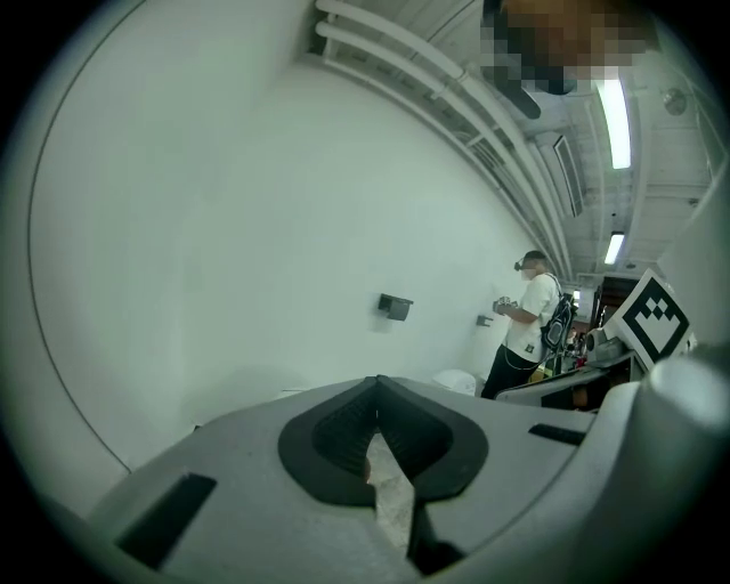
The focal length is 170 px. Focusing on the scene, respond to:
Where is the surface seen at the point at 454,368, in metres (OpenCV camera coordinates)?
(0.793, 0.723, 1.468)

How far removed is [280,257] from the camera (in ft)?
2.501

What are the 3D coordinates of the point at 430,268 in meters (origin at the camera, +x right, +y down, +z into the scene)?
(0.420, -0.172, 1.172)

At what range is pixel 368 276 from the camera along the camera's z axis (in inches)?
38.46

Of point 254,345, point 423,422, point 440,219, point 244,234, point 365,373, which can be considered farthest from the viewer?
point 440,219

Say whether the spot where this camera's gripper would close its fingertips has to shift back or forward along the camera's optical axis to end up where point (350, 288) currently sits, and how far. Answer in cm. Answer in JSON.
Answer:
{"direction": "forward", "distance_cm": 82.9}

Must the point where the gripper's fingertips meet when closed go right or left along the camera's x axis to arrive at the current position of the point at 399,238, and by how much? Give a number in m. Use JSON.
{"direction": "right", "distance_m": 0.171}

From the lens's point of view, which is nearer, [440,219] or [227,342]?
[227,342]

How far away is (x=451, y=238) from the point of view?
4.056 ft

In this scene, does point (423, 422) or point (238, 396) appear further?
point (238, 396)

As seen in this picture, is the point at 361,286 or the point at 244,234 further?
the point at 361,286

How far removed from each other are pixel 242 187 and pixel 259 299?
55.0cm

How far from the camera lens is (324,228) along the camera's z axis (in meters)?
0.837

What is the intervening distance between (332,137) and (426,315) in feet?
4.235

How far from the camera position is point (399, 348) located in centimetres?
113.9

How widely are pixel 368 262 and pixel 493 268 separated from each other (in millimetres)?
1418

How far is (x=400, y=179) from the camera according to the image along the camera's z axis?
98.7cm

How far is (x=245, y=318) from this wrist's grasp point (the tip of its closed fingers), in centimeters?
86.8

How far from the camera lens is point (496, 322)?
1.738 meters

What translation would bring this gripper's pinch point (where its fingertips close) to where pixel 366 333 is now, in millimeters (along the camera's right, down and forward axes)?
(-33, 191, 906)

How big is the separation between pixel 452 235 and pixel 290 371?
144.1 cm

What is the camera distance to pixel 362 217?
914 mm

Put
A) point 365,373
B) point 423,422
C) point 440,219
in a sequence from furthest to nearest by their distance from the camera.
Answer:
point 440,219 > point 365,373 > point 423,422

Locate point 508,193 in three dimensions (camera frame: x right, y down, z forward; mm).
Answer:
(1553, -1133, 1484)

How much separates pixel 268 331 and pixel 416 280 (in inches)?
36.69

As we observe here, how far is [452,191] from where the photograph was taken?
1.197 m

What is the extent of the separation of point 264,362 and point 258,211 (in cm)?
75.2
